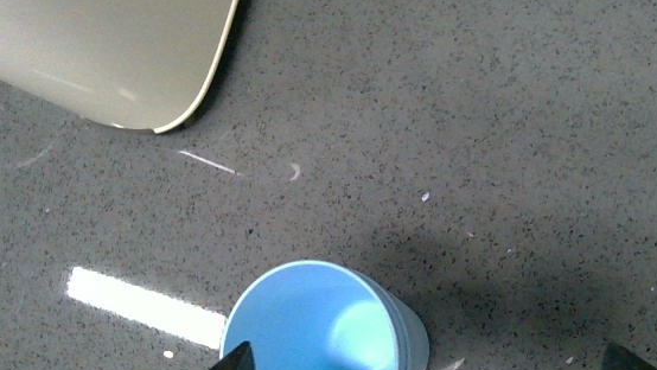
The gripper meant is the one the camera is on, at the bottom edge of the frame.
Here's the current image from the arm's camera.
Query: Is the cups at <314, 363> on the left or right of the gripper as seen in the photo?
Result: Left
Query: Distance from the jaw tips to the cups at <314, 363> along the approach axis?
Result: Approx. 0.108 meters
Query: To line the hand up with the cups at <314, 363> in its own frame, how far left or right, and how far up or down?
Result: Left by 0.042 meters / down by 0.106 meters
